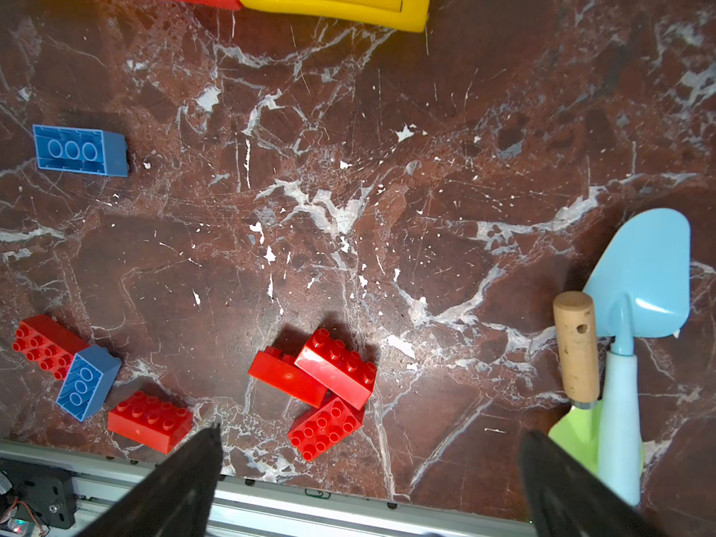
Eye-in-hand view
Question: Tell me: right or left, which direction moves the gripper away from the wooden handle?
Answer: left

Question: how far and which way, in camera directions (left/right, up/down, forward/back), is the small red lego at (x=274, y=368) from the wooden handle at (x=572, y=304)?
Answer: left 21 centimeters, down 5 centimeters, forward 5 centimeters

